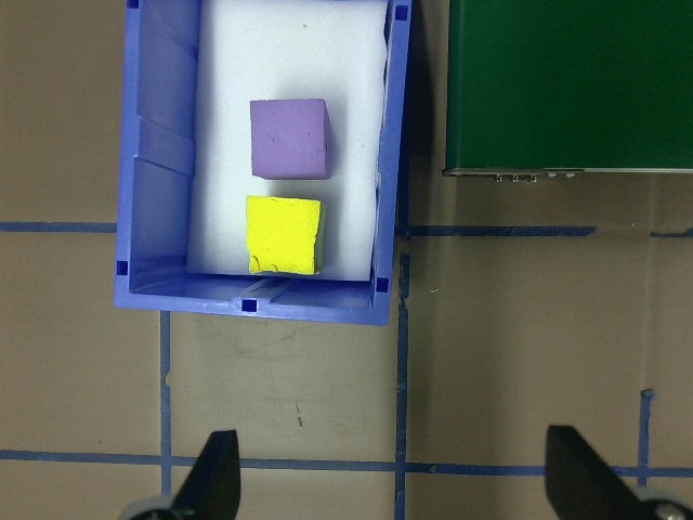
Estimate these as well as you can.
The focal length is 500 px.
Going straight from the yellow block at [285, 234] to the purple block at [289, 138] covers 7.9 centimetres.
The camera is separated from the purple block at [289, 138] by 41.1 centimetres.
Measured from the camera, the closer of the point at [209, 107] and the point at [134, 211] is the point at [134, 211].
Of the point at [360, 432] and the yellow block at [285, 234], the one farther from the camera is the point at [360, 432].
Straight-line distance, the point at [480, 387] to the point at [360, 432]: 13.1 centimetres.
